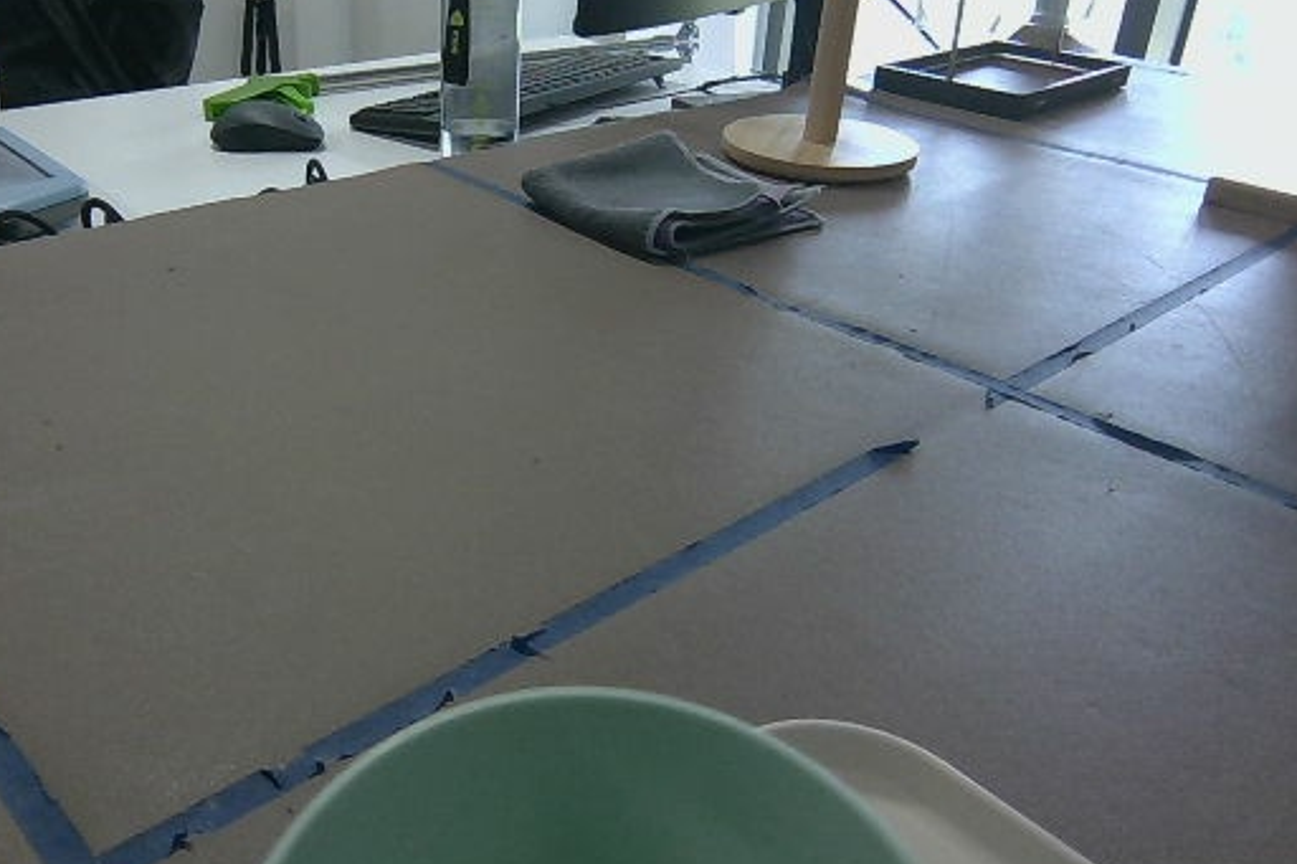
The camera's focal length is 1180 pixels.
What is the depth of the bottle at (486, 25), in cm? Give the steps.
Actual size ≈ 6.2 cm
Edge pixels: (445, 24), (518, 26)
Apparent size = √((518 - 445)² + (26 - 24)²) = 73 px
Depth = focal length × actual size / apparent size = 1180 × 6.2 / 73 = 100.2 cm
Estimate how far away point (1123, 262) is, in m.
0.632
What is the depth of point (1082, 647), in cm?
33.7
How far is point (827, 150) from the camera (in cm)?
76.0
